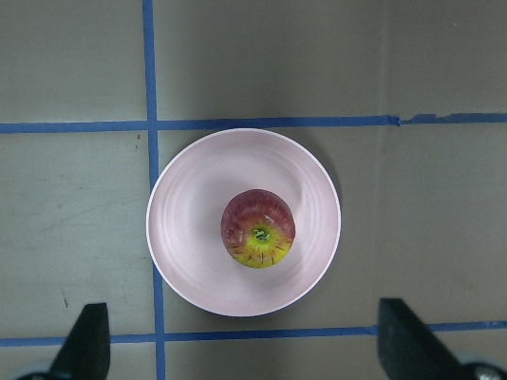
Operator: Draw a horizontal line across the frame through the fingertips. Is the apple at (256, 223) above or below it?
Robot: Above.
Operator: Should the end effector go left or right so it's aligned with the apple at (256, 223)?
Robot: Right.
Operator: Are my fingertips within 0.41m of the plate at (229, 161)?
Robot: Yes.
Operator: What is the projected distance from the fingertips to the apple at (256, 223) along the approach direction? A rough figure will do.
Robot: Roughly 10in.
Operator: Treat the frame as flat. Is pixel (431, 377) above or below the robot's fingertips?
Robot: Below.
